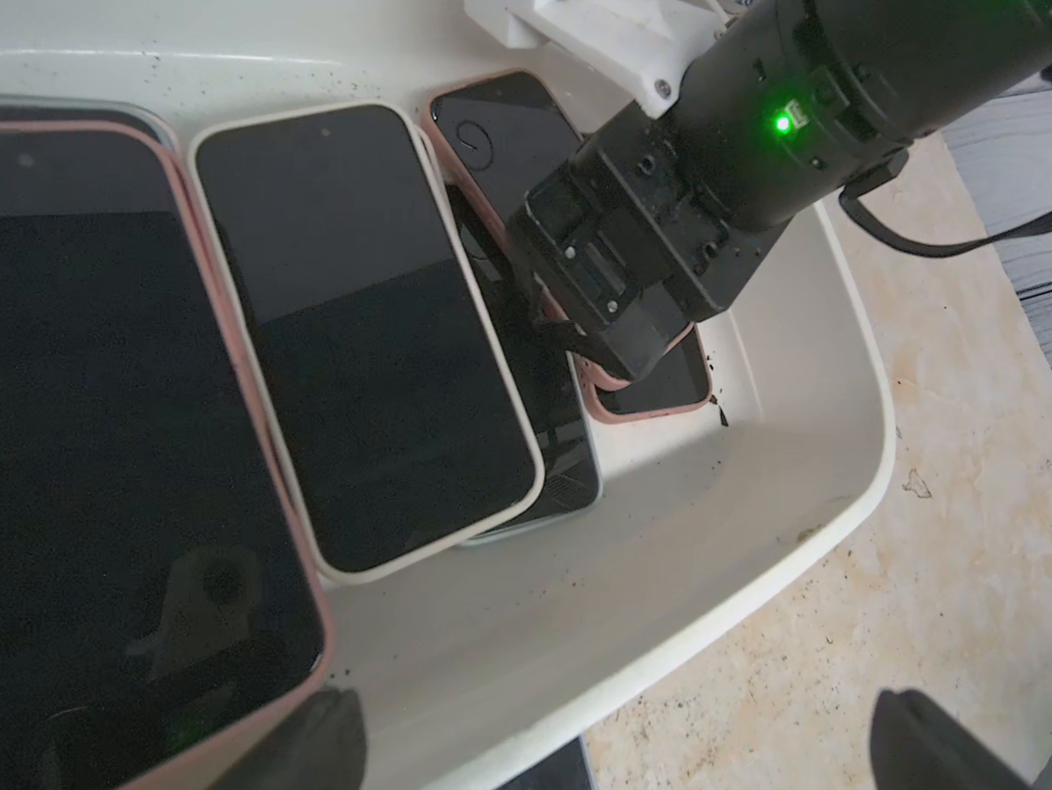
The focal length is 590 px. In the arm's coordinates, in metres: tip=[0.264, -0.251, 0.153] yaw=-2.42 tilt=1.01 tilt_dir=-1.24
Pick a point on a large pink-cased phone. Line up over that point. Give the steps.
Large pink-cased phone: at (10, 453)
Where the gripper would land: (410, 682)
Gap right in the picture ≈ -0.099 m
Gap up in the picture ≈ 0.043 m
Picture right, in the arm's axes = (cos(yaw), sin(yaw)) = (cos(-2.42), sin(-2.42)) = (-0.751, -0.661)
Picture up, in the arm's axes = (-sin(yaw), cos(yaw)) = (0.661, -0.751)
Move = gap right × picture right + gap up × picture up = -0.099 × (-0.751, -0.661) + 0.043 × (0.661, -0.751) = (0.103, 0.033) m
New position = tip + move = (0.264, -0.251) + (0.103, 0.033) = (0.367, -0.218) m
Length of the move = √(0.103² + 0.033²) = 0.108 m
Lined up before moving (within 0.02 m)? 0.108 ≥ 0.02, so no
